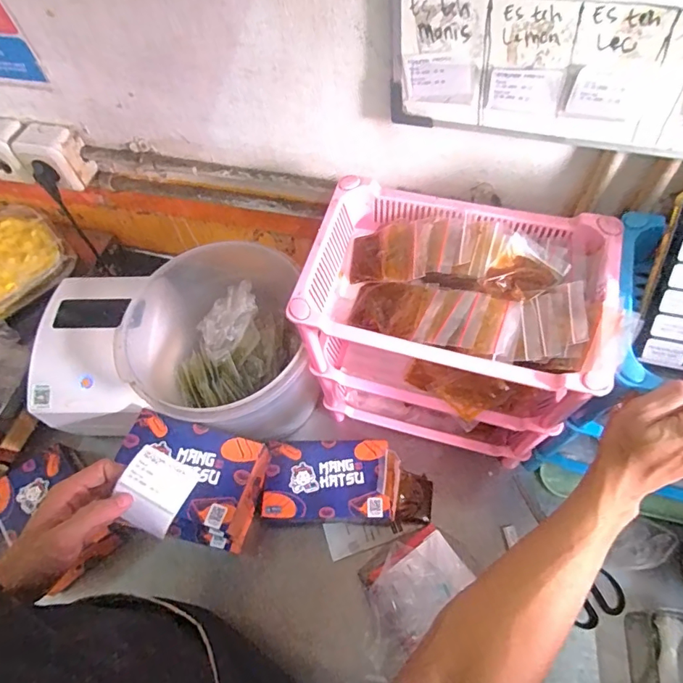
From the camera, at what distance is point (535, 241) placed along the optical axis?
1.639ft

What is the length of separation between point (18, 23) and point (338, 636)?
857 millimetres

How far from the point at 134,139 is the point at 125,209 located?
19.3 cm

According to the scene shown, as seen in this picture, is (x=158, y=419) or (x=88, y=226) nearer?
(x=158, y=419)

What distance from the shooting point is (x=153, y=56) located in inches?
21.22

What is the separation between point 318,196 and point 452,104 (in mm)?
227

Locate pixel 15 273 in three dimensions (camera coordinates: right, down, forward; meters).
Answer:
(-0.535, -0.112, 0.771)

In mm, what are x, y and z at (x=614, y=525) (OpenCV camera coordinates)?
(236, 159, 402)

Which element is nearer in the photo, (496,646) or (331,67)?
(496,646)

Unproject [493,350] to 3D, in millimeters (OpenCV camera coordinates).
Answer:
(141, 8, 432)

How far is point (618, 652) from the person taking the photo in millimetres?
586

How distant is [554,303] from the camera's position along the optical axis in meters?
0.453

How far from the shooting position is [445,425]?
744 millimetres

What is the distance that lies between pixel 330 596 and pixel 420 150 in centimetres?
59.4

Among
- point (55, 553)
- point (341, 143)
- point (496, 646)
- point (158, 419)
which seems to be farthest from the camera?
point (158, 419)

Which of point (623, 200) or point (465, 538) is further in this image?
point (465, 538)

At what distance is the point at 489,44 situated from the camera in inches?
16.19

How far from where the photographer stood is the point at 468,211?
0.519 m

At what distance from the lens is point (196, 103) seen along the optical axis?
57.9 centimetres

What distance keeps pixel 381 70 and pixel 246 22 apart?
148 mm

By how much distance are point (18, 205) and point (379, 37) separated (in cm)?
78.4

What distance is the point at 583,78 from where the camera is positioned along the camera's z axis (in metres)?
0.406

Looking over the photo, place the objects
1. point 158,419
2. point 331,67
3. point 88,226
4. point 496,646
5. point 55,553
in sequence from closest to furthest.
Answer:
point 496,646 < point 55,553 < point 331,67 < point 158,419 < point 88,226
